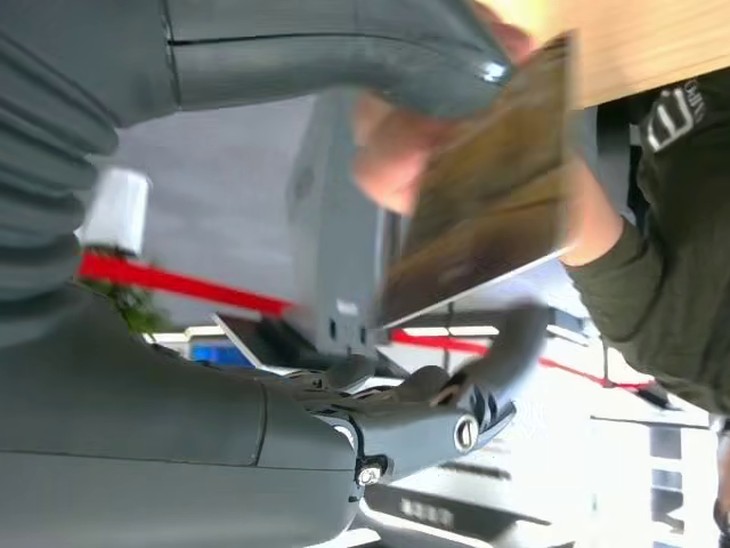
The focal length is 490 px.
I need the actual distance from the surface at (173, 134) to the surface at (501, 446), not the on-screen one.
~4.51 m
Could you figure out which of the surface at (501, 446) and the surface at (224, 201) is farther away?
the surface at (501, 446)
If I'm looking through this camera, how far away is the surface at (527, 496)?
~4.87 m
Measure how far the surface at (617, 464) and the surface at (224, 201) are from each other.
~5.05 m
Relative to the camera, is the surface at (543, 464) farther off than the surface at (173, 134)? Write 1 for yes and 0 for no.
1
